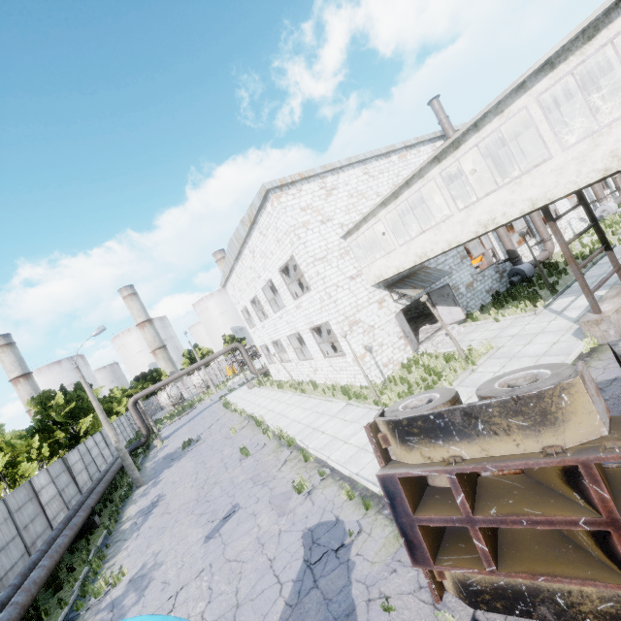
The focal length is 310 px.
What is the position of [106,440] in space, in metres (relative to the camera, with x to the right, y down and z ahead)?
(-22.51, 14.28, 34.22)

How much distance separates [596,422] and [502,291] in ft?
63.5

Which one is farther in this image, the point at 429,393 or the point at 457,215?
the point at 457,215

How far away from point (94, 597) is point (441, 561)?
37.9 ft

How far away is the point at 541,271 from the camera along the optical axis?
15.2 metres

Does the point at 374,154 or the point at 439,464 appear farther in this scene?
the point at 374,154

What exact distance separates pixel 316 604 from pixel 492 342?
457 inches

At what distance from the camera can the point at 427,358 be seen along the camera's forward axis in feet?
48.9

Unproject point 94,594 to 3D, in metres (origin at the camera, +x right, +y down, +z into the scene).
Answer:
(-6.81, 8.95, 9.79)

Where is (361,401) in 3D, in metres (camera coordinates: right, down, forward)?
(2.39, 4.25, 14.54)

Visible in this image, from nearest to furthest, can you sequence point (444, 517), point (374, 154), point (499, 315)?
point (444, 517), point (499, 315), point (374, 154)

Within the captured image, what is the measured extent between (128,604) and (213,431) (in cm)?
1538

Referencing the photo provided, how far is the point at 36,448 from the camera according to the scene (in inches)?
1022

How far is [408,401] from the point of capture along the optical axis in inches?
221

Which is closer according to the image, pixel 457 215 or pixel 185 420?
pixel 457 215

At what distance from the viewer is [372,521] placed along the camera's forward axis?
7.15 meters

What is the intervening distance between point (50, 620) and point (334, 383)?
48.3 ft

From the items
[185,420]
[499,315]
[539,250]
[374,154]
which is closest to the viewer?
[499,315]

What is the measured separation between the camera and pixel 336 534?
23.9ft

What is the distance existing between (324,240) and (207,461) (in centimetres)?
1395

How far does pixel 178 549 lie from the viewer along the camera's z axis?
10.2 meters

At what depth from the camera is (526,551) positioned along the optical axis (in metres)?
4.06

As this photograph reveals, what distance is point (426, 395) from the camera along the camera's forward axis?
5.55m
